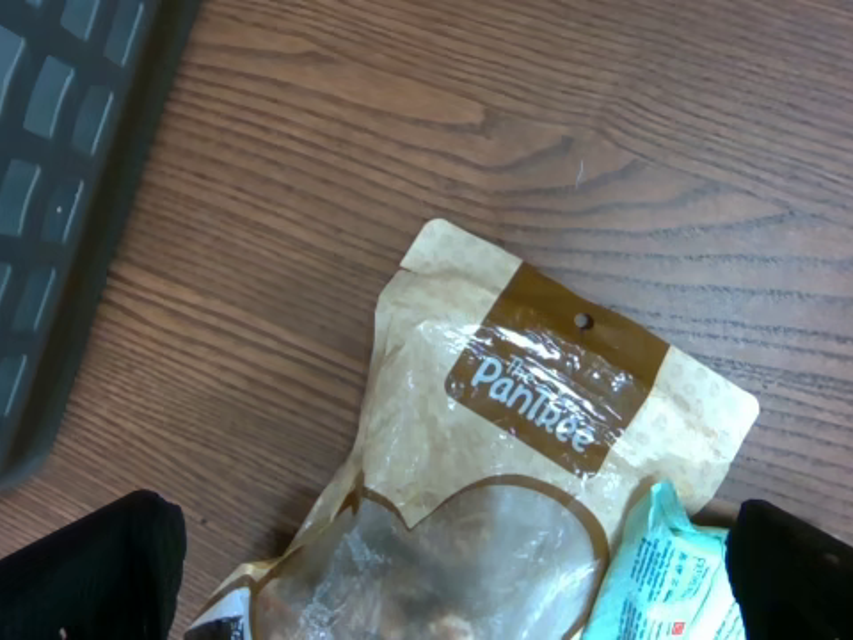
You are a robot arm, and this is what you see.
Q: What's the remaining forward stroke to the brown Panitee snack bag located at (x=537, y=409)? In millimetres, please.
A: around 116 millimetres
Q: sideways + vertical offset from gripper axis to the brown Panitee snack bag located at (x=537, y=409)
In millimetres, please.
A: right by 35 millimetres, down by 57 millimetres
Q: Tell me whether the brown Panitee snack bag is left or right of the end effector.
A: right
